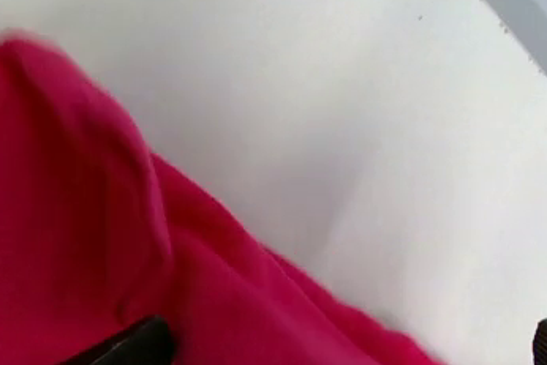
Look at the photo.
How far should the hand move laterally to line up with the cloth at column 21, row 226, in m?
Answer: left by 0.081m
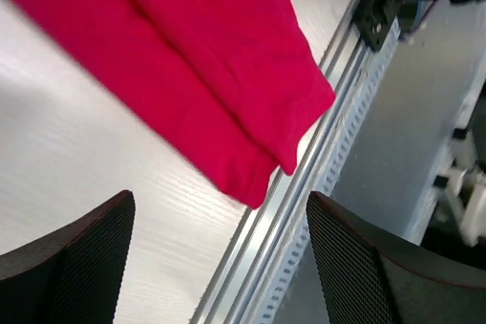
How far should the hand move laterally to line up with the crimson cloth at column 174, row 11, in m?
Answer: left by 0.030m
